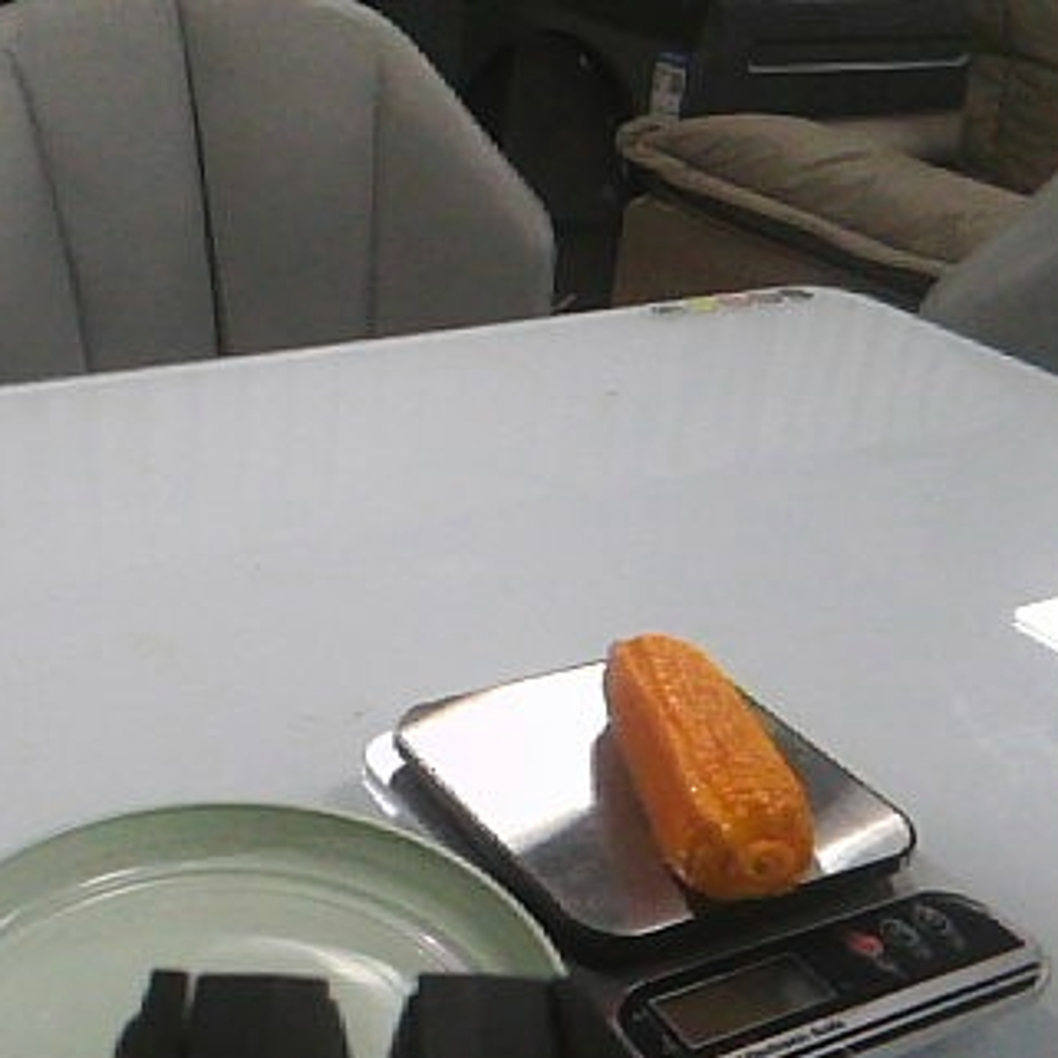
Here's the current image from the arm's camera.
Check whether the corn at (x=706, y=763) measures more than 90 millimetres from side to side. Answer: No.
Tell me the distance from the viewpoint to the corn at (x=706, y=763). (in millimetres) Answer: 492 millimetres.
